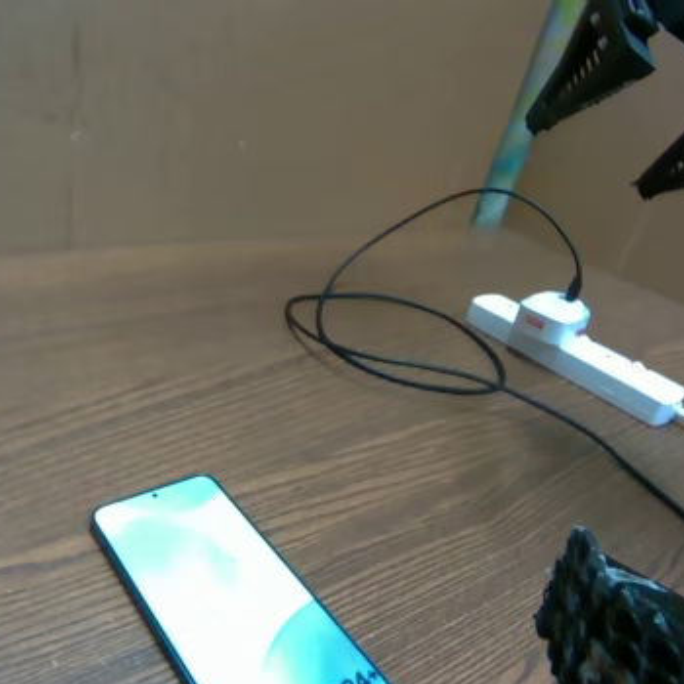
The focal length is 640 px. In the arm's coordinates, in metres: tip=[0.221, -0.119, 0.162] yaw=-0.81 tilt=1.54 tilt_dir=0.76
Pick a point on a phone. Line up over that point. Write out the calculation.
Phone: at (260, 645)
Spot straight below the gripper: below the image
Gap right in the image ≈ 0.034 m
Gap up in the image ≈ 0.117 m
Image right, in the arm's axes = (cos(yaw), sin(yaw)) = (cos(-0.81), sin(-0.81)) = (0.689, -0.724)
Image up, in the arm's axes = (-sin(yaw), cos(yaw)) = (0.724, 0.689)
Move = gap right × image right + gap up × image up = 0.034 × (0.689, -0.724) + 0.117 × (0.724, 0.689) = (0.108, 0.056) m
Goal = tip + move = (0.221, -0.119) + (0.108, 0.056) = (0.329, -0.063) m
Distance to move = √(0.108² + 0.056²) = 0.122 m
Lined up before the move (within 0.02 m)? 0.122 ≥ 0.02, so no
